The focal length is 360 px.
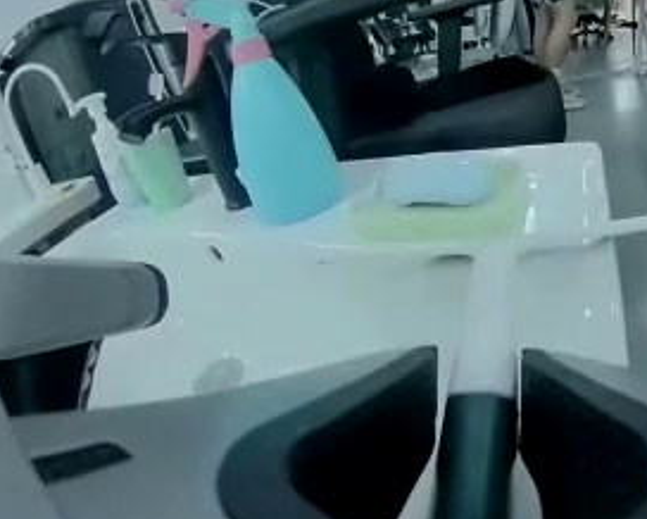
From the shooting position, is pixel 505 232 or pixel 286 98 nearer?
pixel 505 232

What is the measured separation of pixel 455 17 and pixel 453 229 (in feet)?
2.34

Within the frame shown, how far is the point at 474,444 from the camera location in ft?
0.31

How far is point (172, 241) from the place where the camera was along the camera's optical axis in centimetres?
40.5

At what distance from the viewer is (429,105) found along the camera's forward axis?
65.9cm

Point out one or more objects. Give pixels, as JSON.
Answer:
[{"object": "squeegee", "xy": [488, 305]}]

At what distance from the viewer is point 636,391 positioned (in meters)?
0.06

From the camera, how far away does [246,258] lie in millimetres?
316

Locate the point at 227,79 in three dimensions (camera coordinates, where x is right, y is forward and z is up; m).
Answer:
(-0.098, 0.325, 0.157)

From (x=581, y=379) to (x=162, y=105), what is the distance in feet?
1.14

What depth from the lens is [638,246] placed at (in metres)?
0.66

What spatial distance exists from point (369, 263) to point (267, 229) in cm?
12.7

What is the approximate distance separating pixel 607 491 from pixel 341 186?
0.28 meters

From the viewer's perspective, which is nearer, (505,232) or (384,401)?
(384,401)

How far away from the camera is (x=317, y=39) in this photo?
0.997 feet

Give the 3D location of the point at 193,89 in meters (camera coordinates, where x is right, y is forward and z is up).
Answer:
(-0.128, 0.327, 0.147)

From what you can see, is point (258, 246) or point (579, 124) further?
point (579, 124)

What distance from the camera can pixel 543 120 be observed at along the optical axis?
37.7 centimetres
